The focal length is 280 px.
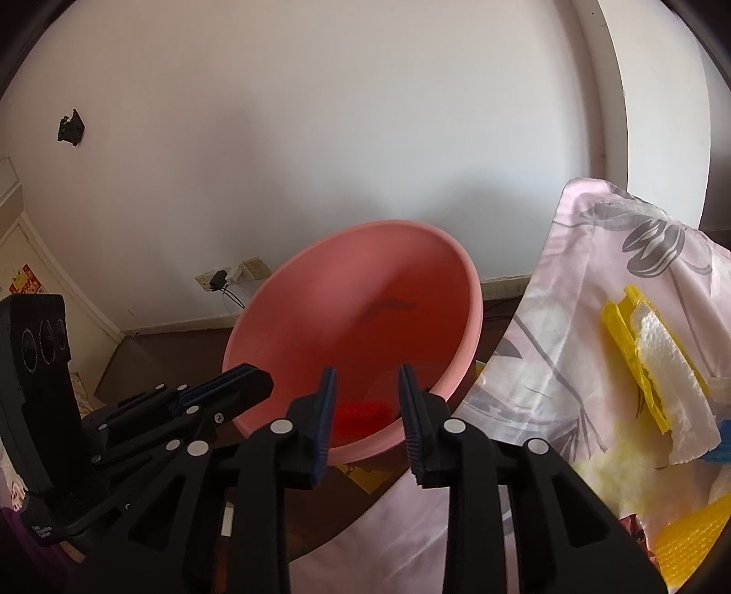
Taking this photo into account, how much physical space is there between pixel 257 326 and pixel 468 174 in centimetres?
50.6

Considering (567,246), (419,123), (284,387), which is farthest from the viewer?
(419,123)

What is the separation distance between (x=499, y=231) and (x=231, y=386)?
65.4cm

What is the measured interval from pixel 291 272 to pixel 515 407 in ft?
0.811

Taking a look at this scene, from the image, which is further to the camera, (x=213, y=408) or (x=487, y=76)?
(x=487, y=76)

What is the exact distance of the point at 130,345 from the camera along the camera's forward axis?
1.921 m

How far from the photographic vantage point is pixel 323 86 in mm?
434

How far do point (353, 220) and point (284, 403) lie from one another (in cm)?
53.1

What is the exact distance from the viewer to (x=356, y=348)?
0.372 metres

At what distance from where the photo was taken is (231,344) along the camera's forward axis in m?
0.240

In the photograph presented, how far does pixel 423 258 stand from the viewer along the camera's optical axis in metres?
0.256

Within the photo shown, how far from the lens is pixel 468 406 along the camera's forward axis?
14.6 cm

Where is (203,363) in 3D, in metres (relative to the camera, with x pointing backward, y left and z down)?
(-1.238, 0.836, 0.314)

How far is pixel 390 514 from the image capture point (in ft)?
0.396

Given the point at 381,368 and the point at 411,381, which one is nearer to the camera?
the point at 411,381

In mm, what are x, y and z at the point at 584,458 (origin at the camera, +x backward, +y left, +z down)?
(-98, -115, 83)

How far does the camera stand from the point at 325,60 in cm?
38.8
